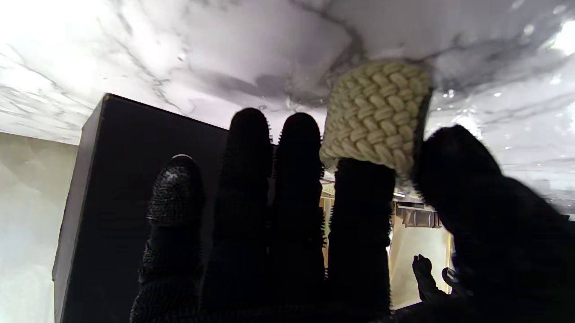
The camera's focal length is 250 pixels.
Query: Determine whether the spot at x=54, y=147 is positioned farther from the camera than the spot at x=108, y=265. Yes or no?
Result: yes
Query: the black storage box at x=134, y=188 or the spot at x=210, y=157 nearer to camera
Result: the black storage box at x=134, y=188
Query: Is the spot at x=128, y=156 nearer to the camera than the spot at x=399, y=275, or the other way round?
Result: the spot at x=128, y=156
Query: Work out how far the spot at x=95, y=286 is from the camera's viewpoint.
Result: 134 mm
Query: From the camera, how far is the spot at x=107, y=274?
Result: 137 mm
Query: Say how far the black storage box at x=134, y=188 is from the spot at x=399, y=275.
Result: 2818 mm
